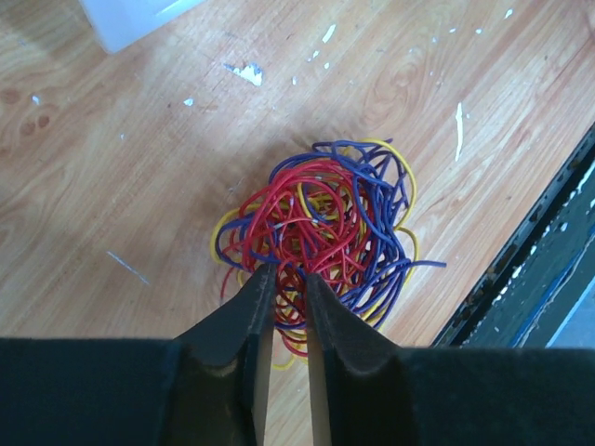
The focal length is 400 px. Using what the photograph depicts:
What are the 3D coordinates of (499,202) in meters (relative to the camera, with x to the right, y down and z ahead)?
(0.142, -0.015, 0.283)

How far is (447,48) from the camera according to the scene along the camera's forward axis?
0.708 ft

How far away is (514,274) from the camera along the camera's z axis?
32.6 centimetres

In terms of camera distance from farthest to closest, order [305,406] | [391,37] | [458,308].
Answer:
1. [458,308]
2. [305,406]
3. [391,37]

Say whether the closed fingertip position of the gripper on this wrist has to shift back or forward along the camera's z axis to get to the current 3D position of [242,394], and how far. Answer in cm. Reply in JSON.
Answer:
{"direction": "back", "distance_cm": 9.1}

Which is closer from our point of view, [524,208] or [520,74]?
[520,74]

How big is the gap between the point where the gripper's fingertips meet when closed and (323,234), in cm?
2.2

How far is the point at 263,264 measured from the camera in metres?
0.150

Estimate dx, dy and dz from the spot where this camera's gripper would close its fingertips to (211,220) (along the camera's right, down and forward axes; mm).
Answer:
(-35, -21, 26)

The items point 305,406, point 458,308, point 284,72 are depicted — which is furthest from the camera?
point 458,308

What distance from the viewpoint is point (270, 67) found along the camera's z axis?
16.9cm

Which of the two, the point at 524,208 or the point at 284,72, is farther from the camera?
the point at 524,208

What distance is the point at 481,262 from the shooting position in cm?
29.3

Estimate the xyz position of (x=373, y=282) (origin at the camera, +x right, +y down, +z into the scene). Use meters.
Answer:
(0.030, 0.024, 0.161)

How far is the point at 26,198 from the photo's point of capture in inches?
5.41

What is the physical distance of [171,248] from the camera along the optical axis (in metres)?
0.170

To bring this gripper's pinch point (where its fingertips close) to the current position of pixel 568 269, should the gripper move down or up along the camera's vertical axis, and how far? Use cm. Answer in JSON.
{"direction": "down", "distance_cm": 2.3}

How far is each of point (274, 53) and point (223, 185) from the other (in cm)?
5.9

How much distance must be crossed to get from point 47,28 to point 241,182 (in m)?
0.087

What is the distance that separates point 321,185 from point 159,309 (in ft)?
0.295

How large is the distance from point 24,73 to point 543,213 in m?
0.346

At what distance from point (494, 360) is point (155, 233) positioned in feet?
0.495

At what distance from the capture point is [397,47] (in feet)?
0.653

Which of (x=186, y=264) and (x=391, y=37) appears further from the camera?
(x=391, y=37)

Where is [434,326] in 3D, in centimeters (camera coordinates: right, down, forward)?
(9.8, 7.4, 28.8)

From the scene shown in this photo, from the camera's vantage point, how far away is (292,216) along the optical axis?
0.504ft

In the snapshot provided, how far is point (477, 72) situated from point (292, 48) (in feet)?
0.406
